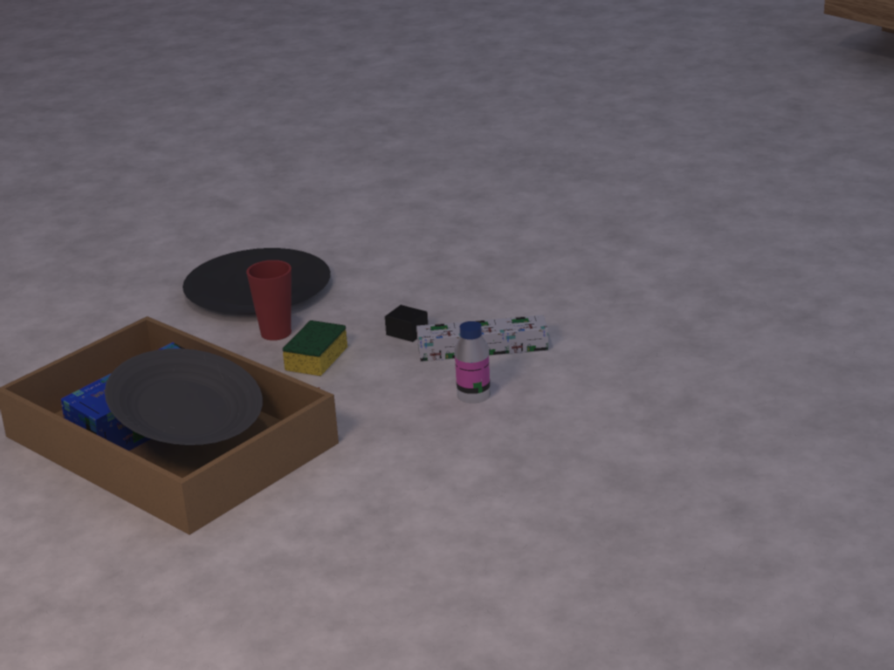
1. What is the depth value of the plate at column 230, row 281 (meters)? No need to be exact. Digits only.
2.5
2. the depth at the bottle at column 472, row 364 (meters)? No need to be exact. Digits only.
2.1
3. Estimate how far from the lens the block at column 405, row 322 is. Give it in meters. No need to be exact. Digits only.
2.3
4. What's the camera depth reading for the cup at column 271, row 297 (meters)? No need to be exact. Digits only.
2.3
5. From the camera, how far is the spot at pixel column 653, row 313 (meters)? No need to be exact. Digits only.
2.4
